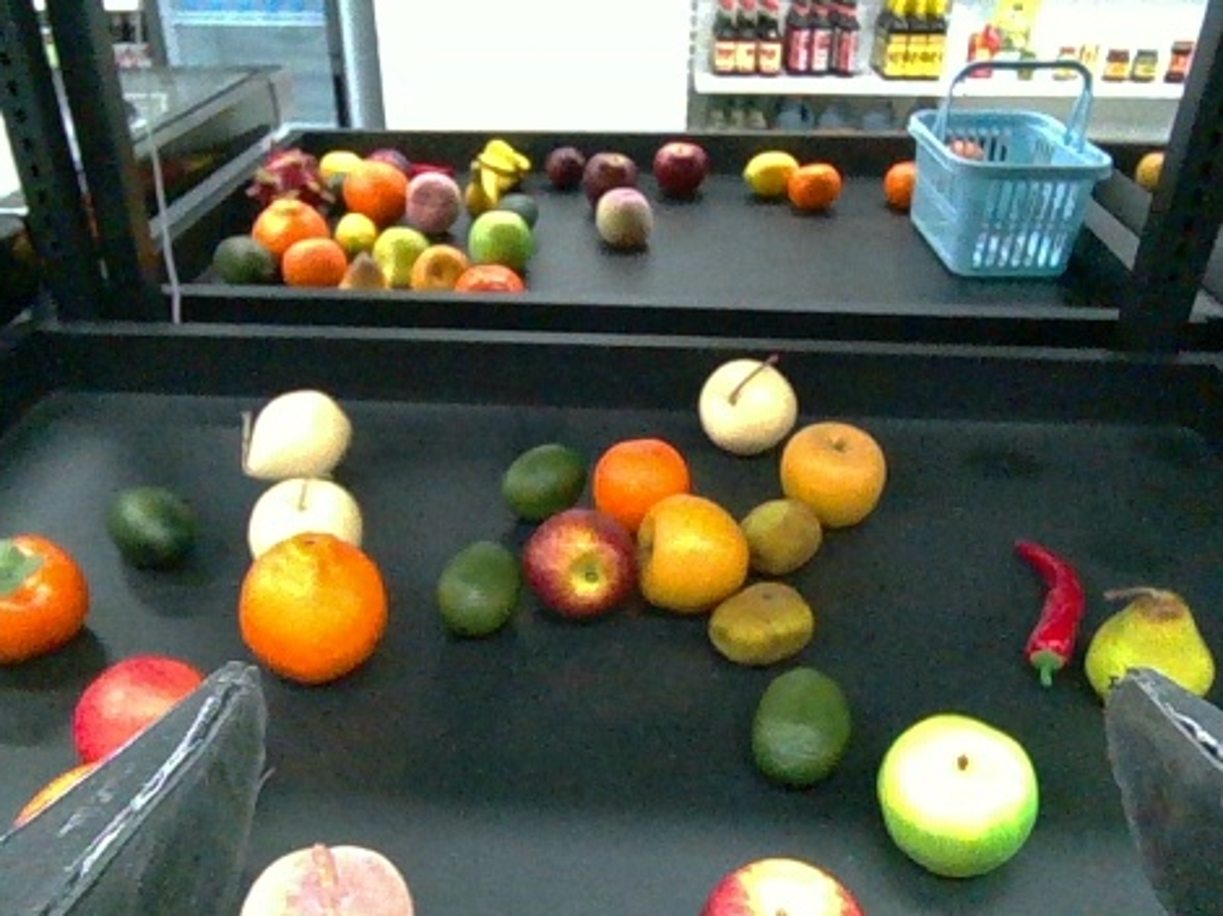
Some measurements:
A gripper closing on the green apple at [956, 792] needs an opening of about 9 cm.
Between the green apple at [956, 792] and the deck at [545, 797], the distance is 24 cm.
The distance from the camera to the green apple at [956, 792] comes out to 56 cm.
